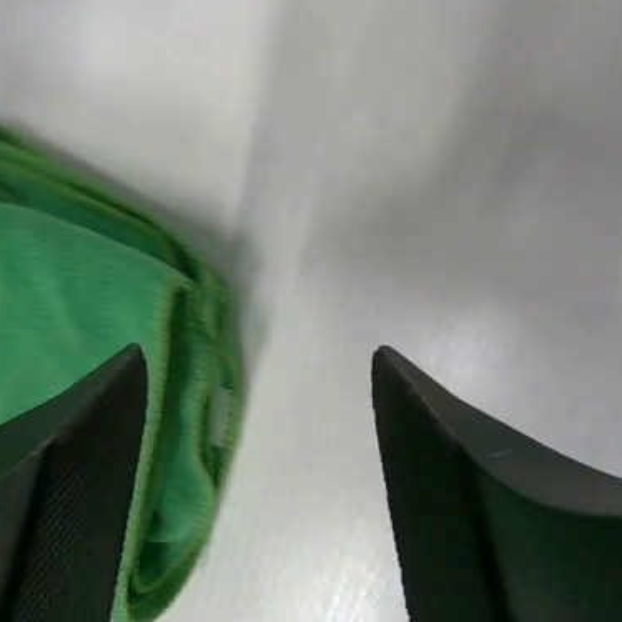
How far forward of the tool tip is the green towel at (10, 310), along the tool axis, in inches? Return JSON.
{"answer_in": 1.8}

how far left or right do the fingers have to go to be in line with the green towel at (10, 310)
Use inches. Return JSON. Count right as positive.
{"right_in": -3.3}

